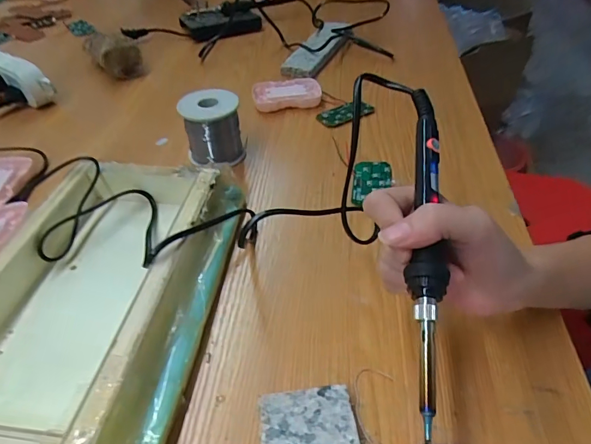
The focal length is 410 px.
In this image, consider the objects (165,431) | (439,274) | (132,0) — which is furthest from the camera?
(132,0)

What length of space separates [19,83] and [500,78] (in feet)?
3.746

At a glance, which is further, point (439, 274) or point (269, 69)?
point (269, 69)

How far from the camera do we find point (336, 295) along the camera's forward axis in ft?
1.064

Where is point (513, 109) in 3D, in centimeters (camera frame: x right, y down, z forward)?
(71.2, -36.5, 133.6)

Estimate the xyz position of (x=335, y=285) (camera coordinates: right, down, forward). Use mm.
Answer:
(32, 51, 330)

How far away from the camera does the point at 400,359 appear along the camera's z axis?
278mm

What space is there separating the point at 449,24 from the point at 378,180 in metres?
0.831

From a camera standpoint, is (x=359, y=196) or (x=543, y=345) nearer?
(x=543, y=345)

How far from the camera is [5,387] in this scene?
0.841 ft

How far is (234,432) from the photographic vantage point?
0.250 meters

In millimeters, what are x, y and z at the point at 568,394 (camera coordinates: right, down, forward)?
(175, 111, 262)

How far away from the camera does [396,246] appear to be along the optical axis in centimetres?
21.7

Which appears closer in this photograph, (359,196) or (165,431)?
(165,431)

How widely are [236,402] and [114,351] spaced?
8.3 centimetres

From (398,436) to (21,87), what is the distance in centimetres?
58.8

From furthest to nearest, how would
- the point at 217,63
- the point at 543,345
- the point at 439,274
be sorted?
the point at 217,63 → the point at 543,345 → the point at 439,274

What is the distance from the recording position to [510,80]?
47.38 inches

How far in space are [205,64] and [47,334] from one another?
0.489 metres

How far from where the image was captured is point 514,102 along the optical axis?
52.33 inches

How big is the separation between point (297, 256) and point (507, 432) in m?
0.190

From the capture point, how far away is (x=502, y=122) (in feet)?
4.491

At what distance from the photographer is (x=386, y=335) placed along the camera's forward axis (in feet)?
0.963
